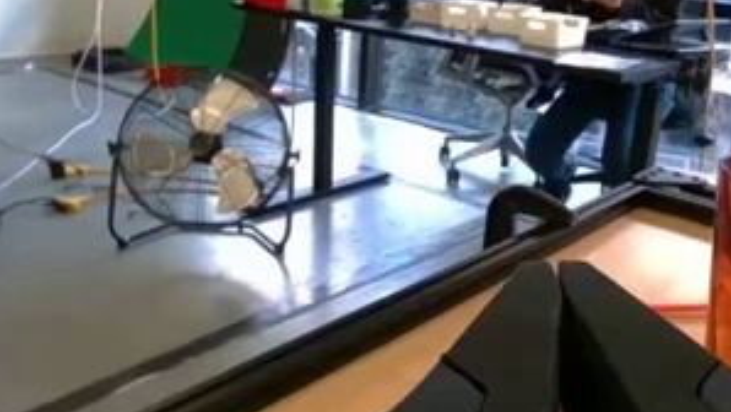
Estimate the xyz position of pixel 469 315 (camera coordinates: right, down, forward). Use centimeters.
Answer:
(7.5, 7.7, 56.3)

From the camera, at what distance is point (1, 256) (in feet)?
9.02

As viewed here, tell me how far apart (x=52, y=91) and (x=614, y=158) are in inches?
135.13

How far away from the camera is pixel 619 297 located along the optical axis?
0.09 m

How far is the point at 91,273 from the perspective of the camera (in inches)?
104.08

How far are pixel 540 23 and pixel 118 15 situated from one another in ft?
11.73

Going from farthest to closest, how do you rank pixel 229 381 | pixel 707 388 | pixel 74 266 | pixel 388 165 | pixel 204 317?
pixel 388 165 > pixel 74 266 > pixel 204 317 > pixel 229 381 > pixel 707 388

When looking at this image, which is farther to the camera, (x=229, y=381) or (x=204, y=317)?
(x=204, y=317)

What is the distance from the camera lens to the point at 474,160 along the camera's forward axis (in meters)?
3.83

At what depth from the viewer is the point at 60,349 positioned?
2.21 m

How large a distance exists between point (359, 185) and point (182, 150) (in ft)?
2.87

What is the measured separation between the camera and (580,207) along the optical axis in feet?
2.44

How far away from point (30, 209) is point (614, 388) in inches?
131.12

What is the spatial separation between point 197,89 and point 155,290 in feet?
2.81

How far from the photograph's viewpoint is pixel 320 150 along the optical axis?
3361 millimetres

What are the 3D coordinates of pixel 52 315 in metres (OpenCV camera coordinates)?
(-0.869, 0.304, 2.384)

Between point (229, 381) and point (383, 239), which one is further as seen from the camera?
point (383, 239)

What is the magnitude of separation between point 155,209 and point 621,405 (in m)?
2.87

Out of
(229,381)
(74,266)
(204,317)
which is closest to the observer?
(229,381)

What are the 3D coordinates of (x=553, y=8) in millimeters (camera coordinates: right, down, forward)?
(663, -696, 2708)

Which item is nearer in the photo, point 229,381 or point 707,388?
point 707,388

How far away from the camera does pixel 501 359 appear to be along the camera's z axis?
0.08 metres

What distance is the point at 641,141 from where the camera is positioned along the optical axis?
247.4cm
